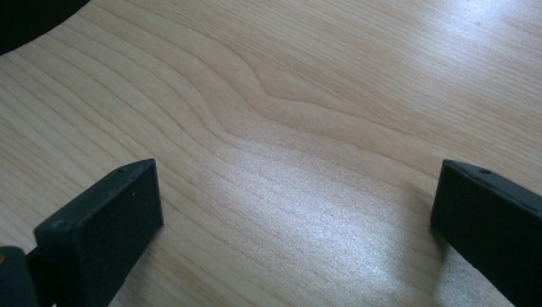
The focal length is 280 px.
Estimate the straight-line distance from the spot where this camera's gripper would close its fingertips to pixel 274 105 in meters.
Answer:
0.029

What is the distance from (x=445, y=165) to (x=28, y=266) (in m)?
0.101

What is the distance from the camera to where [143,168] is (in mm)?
77

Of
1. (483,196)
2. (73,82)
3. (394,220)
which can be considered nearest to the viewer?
(483,196)

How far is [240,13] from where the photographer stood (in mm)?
146

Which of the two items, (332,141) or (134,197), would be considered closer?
(134,197)

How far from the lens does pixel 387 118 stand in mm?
117

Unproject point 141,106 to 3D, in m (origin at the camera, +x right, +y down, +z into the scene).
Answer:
(-0.056, -0.020, 0.119)

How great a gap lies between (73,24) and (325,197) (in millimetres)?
152

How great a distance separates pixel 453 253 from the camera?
9.4 centimetres

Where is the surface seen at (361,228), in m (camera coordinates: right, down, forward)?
(0.032, 0.026, 0.097)

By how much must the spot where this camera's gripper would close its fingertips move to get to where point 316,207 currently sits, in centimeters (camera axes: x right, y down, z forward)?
(0.8, 1.3, -1.2)

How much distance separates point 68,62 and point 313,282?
0.145 metres

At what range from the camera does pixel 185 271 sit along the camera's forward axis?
0.298 feet

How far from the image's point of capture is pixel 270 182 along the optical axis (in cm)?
10.4

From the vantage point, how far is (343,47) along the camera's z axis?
0.441ft

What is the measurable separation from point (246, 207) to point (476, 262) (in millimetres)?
69

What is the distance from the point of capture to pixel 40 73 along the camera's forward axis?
12.8 centimetres

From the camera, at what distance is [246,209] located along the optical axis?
10.0 cm

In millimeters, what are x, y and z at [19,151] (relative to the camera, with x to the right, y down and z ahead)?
(-100, -1, 110)

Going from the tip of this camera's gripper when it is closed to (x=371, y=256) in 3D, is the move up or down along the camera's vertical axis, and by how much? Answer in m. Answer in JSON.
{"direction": "down", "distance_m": 0.028}

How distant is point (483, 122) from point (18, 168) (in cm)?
18.9

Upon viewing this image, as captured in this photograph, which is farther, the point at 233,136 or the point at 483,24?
the point at 483,24

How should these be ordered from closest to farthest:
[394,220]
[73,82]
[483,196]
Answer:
[483,196]
[394,220]
[73,82]

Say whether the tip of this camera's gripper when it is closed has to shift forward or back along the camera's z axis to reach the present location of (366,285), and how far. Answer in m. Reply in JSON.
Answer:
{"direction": "back", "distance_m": 0.023}

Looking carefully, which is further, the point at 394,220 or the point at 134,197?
the point at 394,220

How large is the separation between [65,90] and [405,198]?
150 millimetres
